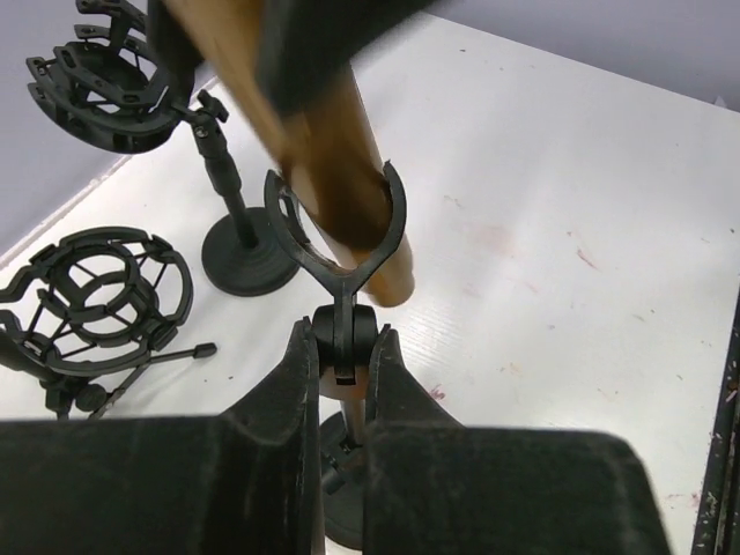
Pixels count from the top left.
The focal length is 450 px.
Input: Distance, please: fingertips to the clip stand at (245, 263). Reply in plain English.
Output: The clip stand at (245, 263) is located 35.2 cm from the end effector's fingertips.
